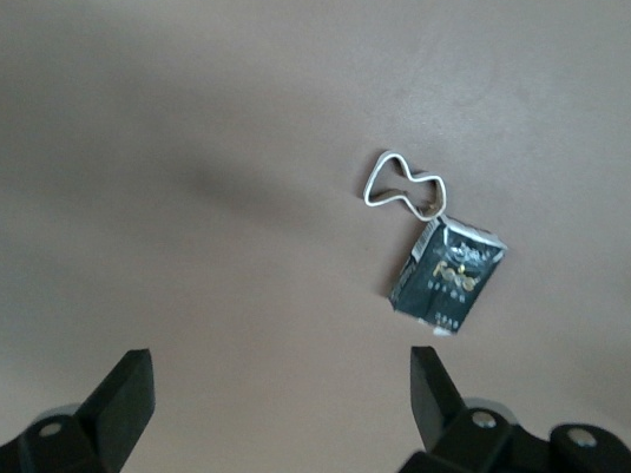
### Is the black tissue packet leftward or rightward of the gripper?
Right

### How much does the wrist need to advance for the fingertips to be even with the black tissue packet?
14.1 cm

